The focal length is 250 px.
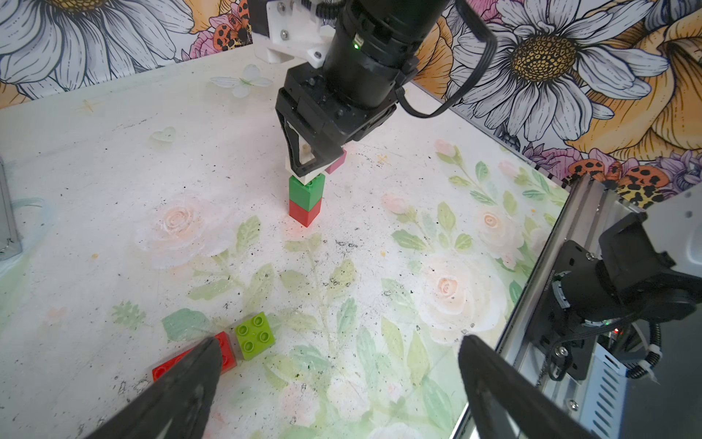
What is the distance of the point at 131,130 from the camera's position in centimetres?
38.3

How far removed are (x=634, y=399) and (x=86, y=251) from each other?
653mm

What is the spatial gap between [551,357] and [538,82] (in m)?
0.481

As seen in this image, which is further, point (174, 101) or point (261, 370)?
point (174, 101)

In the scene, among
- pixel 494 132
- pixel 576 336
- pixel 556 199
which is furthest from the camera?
pixel 494 132

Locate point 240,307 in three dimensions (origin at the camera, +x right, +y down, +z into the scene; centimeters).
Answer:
(-11.5, 9.9, 27.4)

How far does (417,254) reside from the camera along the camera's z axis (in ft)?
1.133

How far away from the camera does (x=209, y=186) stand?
0.350 metres

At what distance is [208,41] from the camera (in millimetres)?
533

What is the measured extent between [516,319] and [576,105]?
0.424 m

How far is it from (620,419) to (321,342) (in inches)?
13.51

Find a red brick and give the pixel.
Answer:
(224, 350)

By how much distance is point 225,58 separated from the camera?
52.4cm

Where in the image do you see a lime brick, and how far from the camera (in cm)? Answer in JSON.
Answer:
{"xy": [255, 336], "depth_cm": 24.5}

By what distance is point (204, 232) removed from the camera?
12.32 inches

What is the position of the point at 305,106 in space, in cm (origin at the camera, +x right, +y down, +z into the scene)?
(-2.9, -7.7, 19.2)

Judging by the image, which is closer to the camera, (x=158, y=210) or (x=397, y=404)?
(x=397, y=404)

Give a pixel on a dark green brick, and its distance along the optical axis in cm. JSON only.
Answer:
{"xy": [305, 192], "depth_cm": 29.4}

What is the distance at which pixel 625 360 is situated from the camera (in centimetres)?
31.6

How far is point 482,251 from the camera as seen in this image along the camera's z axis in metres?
0.366
